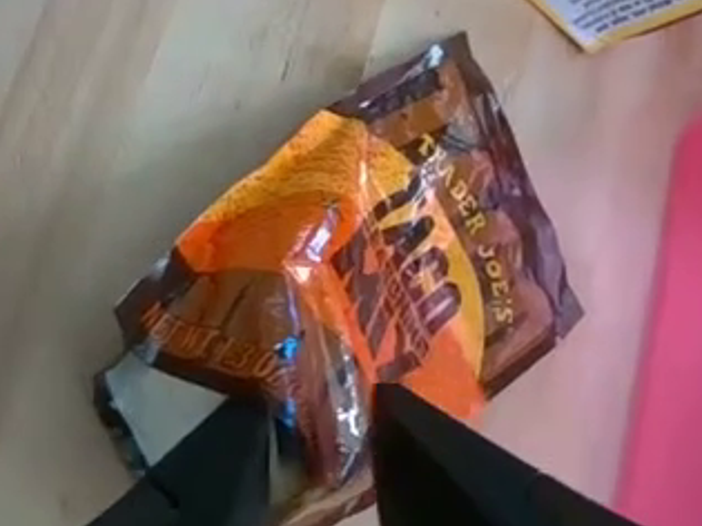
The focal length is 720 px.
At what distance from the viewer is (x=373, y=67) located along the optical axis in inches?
6.45

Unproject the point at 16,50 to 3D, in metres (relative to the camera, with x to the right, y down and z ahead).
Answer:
(-0.055, -0.035, 0.115)

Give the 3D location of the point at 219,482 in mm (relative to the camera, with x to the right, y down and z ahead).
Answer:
(-13, 22, 72)

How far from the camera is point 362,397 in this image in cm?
10.3

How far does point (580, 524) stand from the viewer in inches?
2.62

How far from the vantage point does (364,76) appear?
0.16 meters

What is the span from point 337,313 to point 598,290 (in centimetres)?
12.2

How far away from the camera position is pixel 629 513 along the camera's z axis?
0.19 meters

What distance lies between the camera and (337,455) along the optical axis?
0.10 metres

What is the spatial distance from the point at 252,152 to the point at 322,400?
6.2 centimetres

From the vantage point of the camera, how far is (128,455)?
11.4 centimetres

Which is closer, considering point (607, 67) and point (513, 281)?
point (513, 281)

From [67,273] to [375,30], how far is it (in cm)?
9.0

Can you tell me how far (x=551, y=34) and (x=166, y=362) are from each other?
15.3cm

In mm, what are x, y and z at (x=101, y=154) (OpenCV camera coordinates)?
(-43, -19, 122)

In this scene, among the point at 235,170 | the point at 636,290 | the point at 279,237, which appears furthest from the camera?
the point at 636,290

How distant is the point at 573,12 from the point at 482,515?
0.17 meters

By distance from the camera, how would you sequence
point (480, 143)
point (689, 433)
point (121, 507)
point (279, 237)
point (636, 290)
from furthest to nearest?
point (636, 290)
point (689, 433)
point (480, 143)
point (279, 237)
point (121, 507)

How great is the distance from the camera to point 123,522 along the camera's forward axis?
0.06 metres

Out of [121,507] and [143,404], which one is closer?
[121,507]

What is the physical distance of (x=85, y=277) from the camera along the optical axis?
4.65 inches

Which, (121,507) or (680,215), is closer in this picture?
(121,507)

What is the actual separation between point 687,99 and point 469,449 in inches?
7.89
